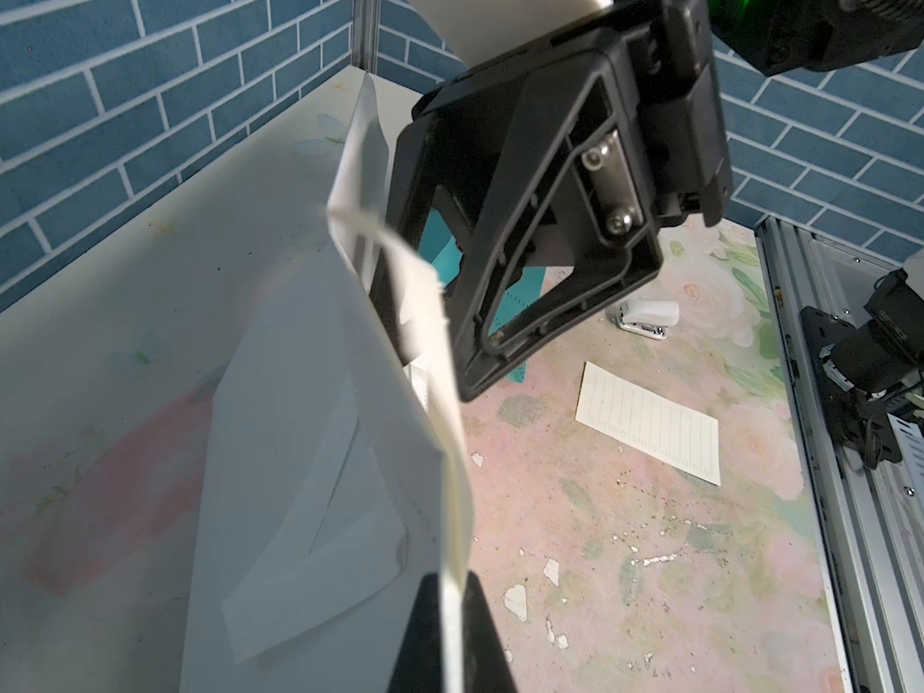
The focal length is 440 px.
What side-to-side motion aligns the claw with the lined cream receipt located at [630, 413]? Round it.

7 inches right

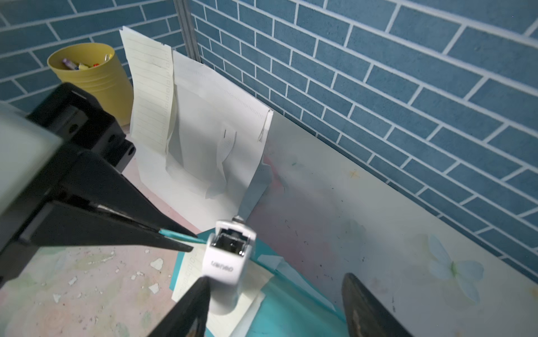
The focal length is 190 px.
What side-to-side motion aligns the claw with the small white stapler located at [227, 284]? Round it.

1 inch left

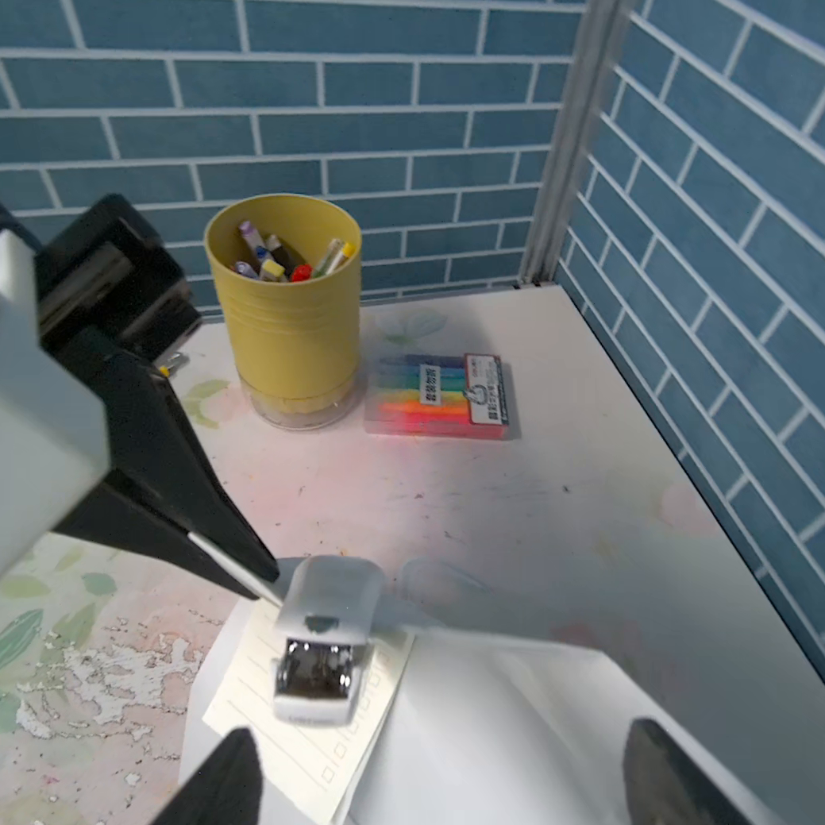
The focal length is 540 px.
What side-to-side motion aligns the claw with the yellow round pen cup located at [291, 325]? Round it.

4 inches left

